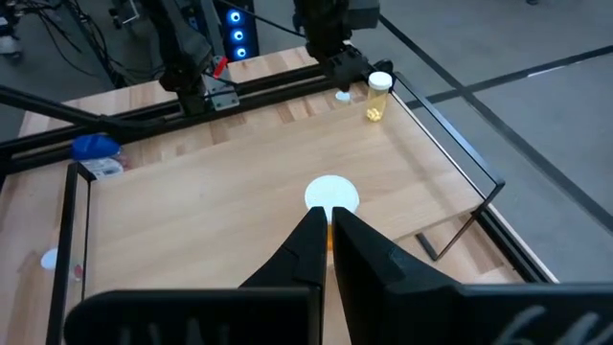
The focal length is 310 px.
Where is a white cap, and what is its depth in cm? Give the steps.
Pixel: (330, 192)
Opposite edges: (308, 208), (353, 186)
Apparent span = √((353 − 308)² + (208 − 186)²) = 50 px
True span ≈ 4.3 cm
Distance = focal length × true span / apparent span = 310 × 4.3 / 50 = 26.7 cm
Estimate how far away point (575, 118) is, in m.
1.769
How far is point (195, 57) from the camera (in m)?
0.519
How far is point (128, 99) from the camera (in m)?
0.685
